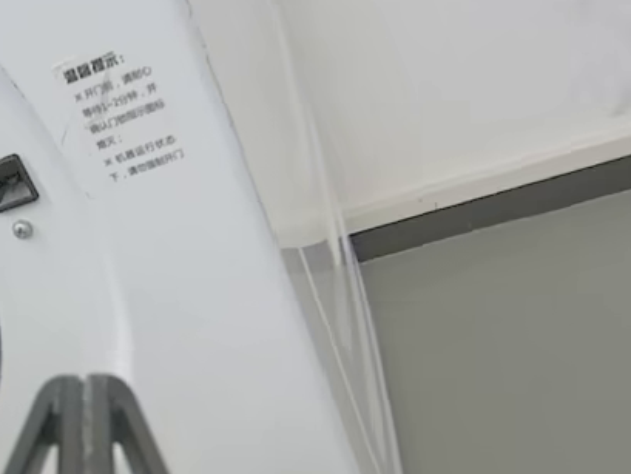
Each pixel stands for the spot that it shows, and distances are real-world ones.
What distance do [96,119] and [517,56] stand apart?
2.359 feet

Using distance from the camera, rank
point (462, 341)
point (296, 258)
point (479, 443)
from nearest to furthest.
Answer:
1. point (296, 258)
2. point (479, 443)
3. point (462, 341)

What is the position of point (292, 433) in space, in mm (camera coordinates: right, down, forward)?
(-9, 94, 372)

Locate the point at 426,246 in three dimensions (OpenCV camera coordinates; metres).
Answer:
(0.132, 0.014, 1.047)

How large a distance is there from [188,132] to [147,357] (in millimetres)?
110

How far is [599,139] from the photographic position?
980 mm

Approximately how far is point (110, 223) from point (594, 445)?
1.848 ft

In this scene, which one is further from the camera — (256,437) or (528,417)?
(528,417)

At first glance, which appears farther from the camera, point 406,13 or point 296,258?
point 406,13

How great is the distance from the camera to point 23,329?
35.3cm

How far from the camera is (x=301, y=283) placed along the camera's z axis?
35.2 centimetres

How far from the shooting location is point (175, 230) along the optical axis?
1.006 ft

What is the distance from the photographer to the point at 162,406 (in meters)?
0.36

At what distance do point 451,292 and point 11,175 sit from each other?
2.335 feet

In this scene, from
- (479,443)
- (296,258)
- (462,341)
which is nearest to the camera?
(296,258)

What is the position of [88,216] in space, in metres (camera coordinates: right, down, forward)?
(-0.089, -0.010, 0.300)

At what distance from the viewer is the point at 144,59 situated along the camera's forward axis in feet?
0.89

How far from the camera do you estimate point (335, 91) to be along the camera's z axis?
93.6cm

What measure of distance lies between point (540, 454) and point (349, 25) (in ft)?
1.57

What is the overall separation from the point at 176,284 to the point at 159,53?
0.318 feet

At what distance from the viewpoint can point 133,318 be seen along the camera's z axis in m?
0.33

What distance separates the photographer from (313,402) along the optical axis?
0.36 m
